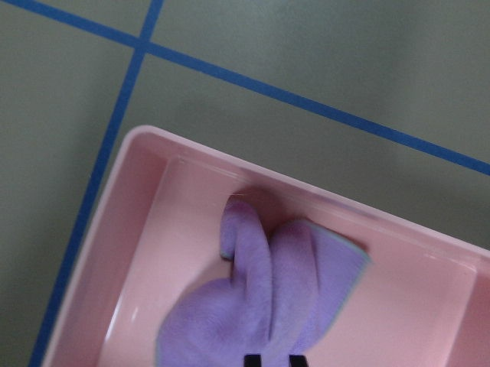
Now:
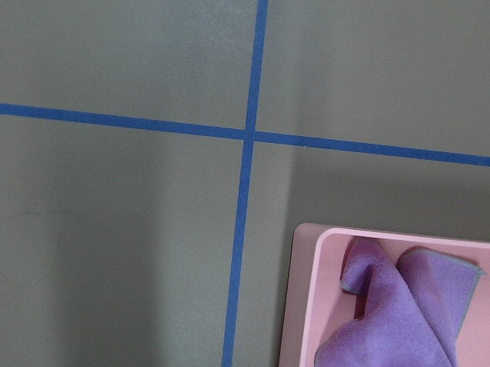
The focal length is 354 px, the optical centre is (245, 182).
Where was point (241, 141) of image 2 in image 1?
[131, 49]
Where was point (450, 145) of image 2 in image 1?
[368, 112]
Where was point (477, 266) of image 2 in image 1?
[365, 252]
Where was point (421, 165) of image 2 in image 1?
[329, 126]
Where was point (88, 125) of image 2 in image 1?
out of view
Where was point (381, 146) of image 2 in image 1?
[288, 93]
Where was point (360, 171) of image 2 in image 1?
[258, 115]
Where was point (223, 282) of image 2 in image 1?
[75, 197]
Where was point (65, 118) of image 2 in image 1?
out of view
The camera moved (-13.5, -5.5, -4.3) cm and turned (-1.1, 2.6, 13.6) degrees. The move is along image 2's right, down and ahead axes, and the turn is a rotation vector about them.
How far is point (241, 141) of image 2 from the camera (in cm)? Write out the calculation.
In image 1: (131, 49)
Lens distortion: small
Without the rotation = (131, 49) rotated by (1.1, -2.6, -13.6) degrees = (82, 72)
Disparity in x = 82 - 241 = -159 px
Pixels from centre = 82 - 245 = -163 px
Depth = (focal length * move right - pixels from centre * move ahead) / disparity = (354 * (-13.5) - (-163) * (-4.3)) / (-159) = (-4779 - 700.9) / (-159) = -5479.9 / (-159) = 34.5 cm
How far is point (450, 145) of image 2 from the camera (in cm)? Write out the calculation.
In image 1: (368, 112)
Lens distortion: small
Without the rotation = (368, 112) rotated by (1.1, -2.6, -13.6) degrees = (331, 81)
Disparity in x = 331 - 450 = -119 px
Pixels from centre = 331 - 245 = 86 px
Depth = (focal length * move right - pixels from centre * move ahead) / disparity = (354 * (-13.5) - 86 * (-4.3)) / (-119) = (-4779 - (-369.8)) / (-119) = -4409.2 / (-119) = 37.1 cm
